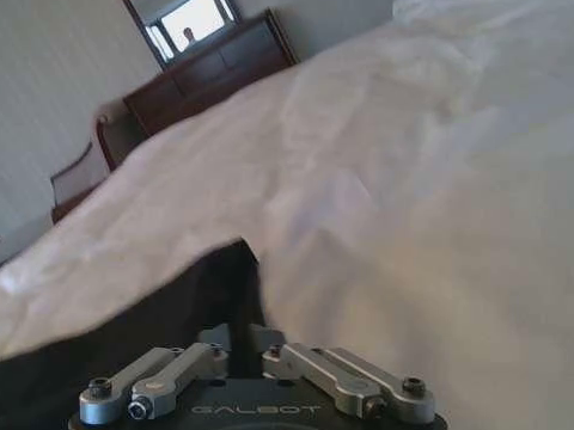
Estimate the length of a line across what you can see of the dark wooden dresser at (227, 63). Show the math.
Actual size ≈ 115.2 cm
Opposite edges: (133, 112), (284, 34)
Apparent size = √((284 - 133)² + (112 - 34)²) = 170 px
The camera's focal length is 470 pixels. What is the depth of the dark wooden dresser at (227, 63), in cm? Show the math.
Distance = focal length × actual size / apparent size = 470 × 115.2 / 170 = 318.5 cm
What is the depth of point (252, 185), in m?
0.562
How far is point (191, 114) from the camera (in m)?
3.256
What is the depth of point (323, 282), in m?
0.302
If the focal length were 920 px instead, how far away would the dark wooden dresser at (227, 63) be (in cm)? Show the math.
Distance = focal length × actual size / apparent size = 920 × 115.2 / 170 = 623.4 cm
